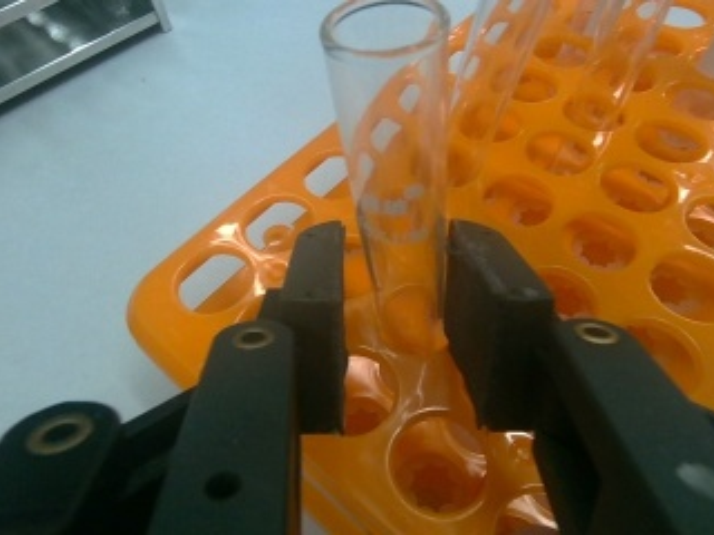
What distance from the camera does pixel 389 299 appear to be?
0.301 feet

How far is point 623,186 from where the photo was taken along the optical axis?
13.1 cm

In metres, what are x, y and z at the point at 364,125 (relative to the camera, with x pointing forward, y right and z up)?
(0.072, 0.001, 0.021)

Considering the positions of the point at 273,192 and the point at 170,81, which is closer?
the point at 273,192

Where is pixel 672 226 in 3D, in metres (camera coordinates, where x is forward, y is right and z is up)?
(0.120, 0.079, 0.010)

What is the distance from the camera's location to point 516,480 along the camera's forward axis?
3.51 inches

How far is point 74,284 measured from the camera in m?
0.181

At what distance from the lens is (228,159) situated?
0.216 m

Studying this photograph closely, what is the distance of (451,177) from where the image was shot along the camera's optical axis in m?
0.135

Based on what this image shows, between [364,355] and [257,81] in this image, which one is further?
[257,81]

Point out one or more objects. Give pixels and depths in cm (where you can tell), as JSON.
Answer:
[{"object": "uncapped clear glass tube", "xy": [391, 168]}, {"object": "orange rack", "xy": [670, 290], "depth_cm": 11.3}]

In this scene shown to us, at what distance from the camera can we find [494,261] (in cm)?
8.2

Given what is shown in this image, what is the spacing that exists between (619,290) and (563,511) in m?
0.064

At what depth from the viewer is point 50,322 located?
173 mm

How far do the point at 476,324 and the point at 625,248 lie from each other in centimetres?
6.4

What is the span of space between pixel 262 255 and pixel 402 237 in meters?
0.050

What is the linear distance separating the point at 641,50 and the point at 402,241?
0.443 feet

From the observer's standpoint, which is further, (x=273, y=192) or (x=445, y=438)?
(x=273, y=192)
